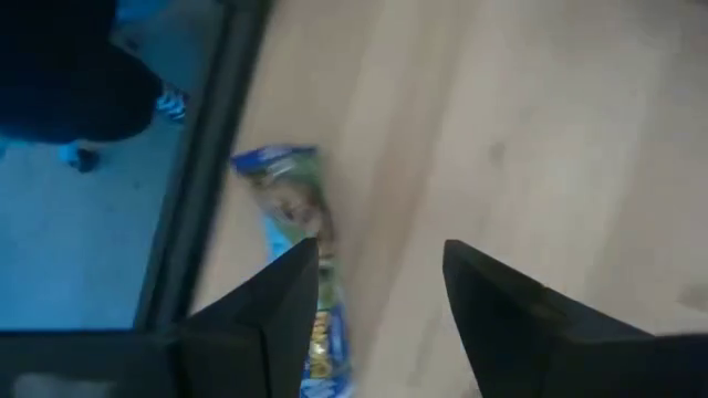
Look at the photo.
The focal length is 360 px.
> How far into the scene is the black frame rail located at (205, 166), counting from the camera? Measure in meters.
0.174 m.
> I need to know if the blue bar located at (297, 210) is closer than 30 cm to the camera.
Yes.
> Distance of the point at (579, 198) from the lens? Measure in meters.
0.169 m.
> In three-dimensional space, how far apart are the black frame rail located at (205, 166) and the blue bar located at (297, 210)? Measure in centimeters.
5.3 cm.
